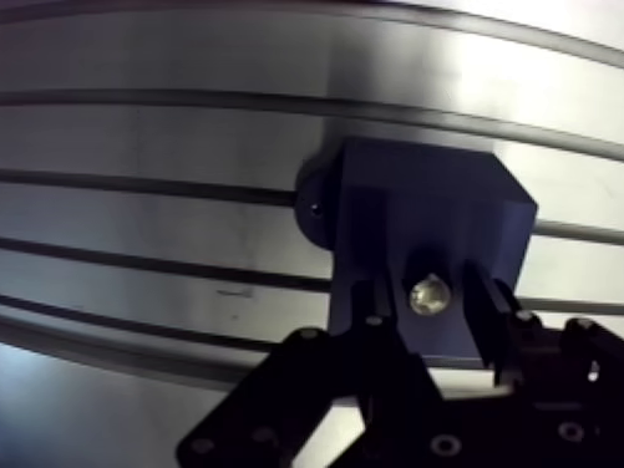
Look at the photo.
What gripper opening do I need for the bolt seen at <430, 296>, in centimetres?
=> My estimate is 1.6 centimetres.
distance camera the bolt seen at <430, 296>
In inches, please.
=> About 6.9 inches from the camera.
